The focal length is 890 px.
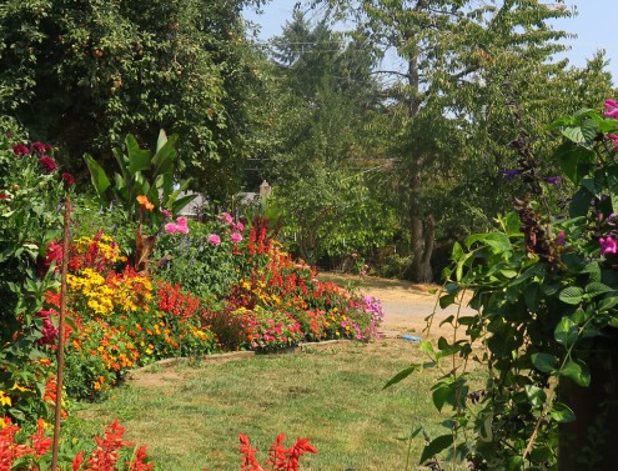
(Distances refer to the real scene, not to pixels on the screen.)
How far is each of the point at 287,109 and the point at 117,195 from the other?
39.3ft

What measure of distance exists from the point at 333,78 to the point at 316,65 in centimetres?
83

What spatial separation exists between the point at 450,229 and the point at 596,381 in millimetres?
20366

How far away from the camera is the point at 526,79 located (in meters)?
19.8

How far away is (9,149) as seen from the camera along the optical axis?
4795 millimetres

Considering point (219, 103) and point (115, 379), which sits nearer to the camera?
point (115, 379)

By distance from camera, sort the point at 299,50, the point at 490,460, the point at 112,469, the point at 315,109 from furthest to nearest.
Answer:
1. the point at 299,50
2. the point at 315,109
3. the point at 112,469
4. the point at 490,460

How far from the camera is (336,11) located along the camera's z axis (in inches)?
903

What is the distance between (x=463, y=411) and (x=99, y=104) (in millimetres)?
12484

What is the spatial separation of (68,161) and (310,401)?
9070 mm

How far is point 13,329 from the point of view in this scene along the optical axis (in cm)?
452

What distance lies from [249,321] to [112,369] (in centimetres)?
230

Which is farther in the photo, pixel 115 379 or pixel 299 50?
pixel 299 50

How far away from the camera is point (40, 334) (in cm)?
464

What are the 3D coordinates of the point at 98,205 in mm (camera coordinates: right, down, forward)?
(-2099, -308, 8936)

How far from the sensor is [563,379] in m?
1.78

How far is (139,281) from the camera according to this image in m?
7.92

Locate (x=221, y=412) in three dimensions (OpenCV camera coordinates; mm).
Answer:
(-586, 1187, 6117)

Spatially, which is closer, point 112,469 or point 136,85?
point 112,469

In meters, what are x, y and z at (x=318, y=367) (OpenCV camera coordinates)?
(0.09, 1.18, 8.08)

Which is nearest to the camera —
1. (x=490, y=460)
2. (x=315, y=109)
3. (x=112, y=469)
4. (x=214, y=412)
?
(x=490, y=460)

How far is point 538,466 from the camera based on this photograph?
2.11 metres

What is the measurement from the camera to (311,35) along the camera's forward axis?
3631 cm
